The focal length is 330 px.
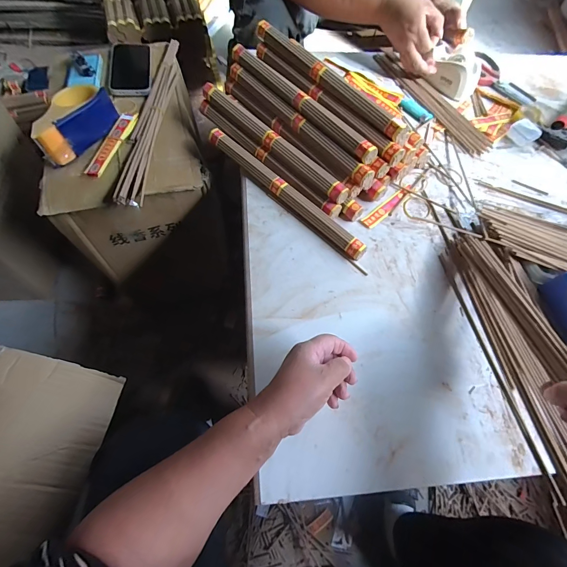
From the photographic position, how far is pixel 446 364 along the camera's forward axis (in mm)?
414

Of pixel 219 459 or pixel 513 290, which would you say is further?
pixel 513 290

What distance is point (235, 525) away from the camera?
2.218ft

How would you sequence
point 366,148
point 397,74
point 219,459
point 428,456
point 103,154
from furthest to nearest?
point 397,74 → point 103,154 → point 366,148 → point 428,456 → point 219,459

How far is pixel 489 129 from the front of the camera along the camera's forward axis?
608 mm

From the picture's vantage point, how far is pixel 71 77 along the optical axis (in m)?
0.630

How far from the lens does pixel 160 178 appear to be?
566mm

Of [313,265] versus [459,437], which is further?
[313,265]

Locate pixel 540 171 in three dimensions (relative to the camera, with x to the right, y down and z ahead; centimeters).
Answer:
(45.1, -19.7, 57.6)

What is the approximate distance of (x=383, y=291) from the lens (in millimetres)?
454

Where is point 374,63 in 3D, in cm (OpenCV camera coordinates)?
(18.8, -45.8, 68.5)

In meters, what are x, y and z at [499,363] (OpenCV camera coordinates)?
(0.274, 0.101, 0.417)

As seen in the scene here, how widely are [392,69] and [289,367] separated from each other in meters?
0.669

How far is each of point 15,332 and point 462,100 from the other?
1144 millimetres

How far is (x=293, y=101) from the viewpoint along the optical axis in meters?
0.504

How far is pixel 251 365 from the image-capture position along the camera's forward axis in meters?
0.398

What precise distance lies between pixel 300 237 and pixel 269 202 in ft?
0.263

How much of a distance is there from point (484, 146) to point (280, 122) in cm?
37.1

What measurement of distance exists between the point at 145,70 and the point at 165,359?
25.44 inches

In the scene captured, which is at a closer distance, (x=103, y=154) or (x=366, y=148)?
(x=366, y=148)

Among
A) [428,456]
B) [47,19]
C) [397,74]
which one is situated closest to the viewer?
[428,456]

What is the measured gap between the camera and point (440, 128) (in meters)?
0.605

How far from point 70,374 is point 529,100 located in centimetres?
94.3
